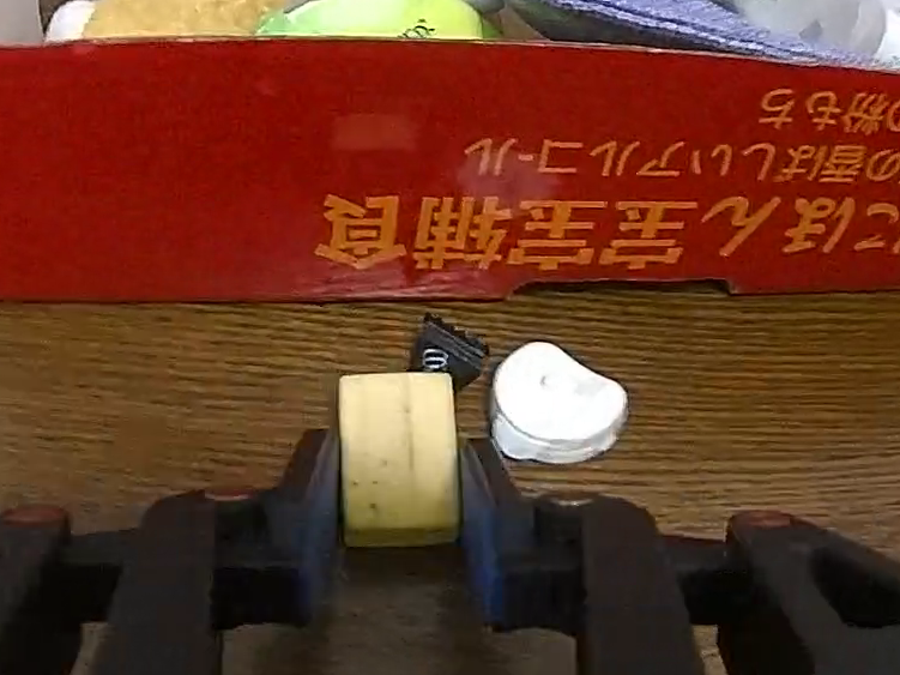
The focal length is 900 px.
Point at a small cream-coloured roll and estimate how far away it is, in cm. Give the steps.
Position in the image: (396, 457)
Edges: (394, 373), (402, 547)
Size in the image = √((402 - 394)² + (547 - 373)²) = 174 px
Physical size ≈ 2.9 cm
Depth = focal length · physical size / size in the image = 900 · 2.9 / 174 = 15.0 cm
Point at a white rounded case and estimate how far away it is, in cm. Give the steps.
Position in the image: (554, 403)
Edges: (490, 397), (628, 413)
Size in the image = √((628 - 490)² + (413 - 397)²) = 139 px
Physical size ≈ 2.9 cm
Depth = focal length · physical size / size in the image = 900 · 2.9 / 139 = 18.8 cm
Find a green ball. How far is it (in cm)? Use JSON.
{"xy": [372, 7], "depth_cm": 21.9}
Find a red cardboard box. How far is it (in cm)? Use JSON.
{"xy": [527, 191], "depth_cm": 19.2}
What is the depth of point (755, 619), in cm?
8.1
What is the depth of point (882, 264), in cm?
21.8
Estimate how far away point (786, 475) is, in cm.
17.8
